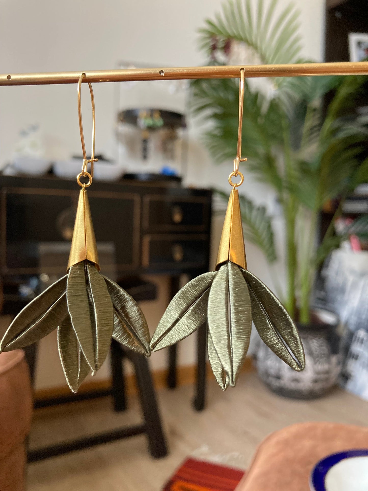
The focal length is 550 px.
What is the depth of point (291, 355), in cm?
14.0
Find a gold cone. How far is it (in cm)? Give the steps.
Pixel: (83, 235)
Edge pixels: (83, 189), (83, 260)
Apparent span = 260 - 189 = 71 px
Real span ≈ 1.9 cm
Distance = focal length * real span / apparent span = 550 * 1.9 / 71 = 14.7 cm
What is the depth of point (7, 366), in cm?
21.4
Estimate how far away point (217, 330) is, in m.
0.132
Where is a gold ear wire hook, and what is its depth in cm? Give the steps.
Pixel: (82, 136)
Edge pixels: (83, 73), (87, 186)
Apparent span = sqrt((87 - 83)^2 + (186 - 73)^2) = 113 px
Real span ≈ 3.5 cm
Distance = focal length * real span / apparent span = 550 * 3.5 / 113 = 17.0 cm
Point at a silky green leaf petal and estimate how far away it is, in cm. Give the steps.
Pixel: (238, 318)
Edge pixels: (234, 384), (235, 264)
Apparent span = sqrt((235 - 234)^2 + (384 - 264)^2) = 120 px
Real span ≈ 2.9 cm
Distance = focal length * real span / apparent span = 550 * 2.9 / 120 = 13.3 cm
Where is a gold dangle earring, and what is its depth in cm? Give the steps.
Pixel: (231, 299)
Edge pixels: (231, 385), (241, 68)
Apparent span = sqrt((241 - 231)^2 + (385 - 68)^2) = 317 px
Real span ≈ 8.0 cm
Distance = focal length * real span / apparent span = 550 * 8.0 / 317 = 13.9 cm
